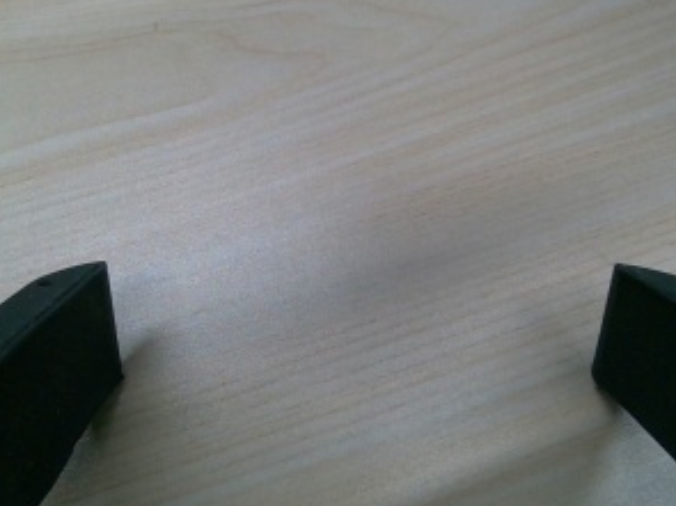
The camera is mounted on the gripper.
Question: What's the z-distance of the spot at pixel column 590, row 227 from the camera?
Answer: 11.6cm.

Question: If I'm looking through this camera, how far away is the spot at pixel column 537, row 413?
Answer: 9.7cm.

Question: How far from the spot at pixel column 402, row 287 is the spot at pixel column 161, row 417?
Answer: 5.5cm.

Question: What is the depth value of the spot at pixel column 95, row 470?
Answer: 8.8cm.

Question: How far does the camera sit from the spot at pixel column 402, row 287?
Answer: 10.7cm.

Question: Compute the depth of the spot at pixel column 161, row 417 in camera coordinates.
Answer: 9.3cm.

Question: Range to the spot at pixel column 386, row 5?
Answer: 14.5cm.

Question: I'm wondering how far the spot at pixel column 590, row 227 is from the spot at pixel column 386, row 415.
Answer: 6.4cm.

